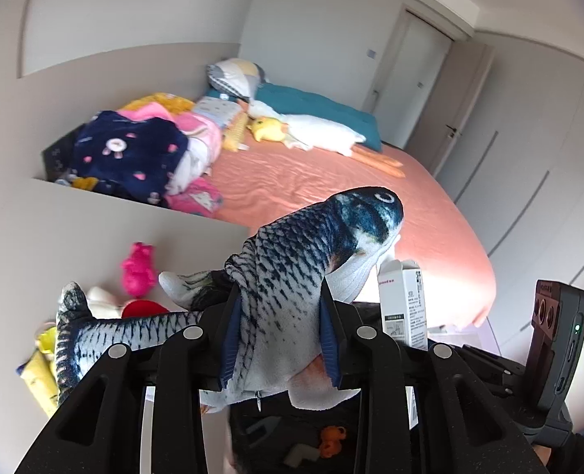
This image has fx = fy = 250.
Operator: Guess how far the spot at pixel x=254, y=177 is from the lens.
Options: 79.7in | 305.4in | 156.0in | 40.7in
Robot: 40.7in
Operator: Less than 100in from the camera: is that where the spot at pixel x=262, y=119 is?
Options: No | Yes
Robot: Yes
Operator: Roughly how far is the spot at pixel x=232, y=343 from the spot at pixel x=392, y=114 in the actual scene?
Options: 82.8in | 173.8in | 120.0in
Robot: 173.8in
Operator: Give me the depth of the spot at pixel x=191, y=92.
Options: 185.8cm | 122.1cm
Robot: 122.1cm
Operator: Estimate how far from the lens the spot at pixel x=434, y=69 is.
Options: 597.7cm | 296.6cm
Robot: 296.6cm
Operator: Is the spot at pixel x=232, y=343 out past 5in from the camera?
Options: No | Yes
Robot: No
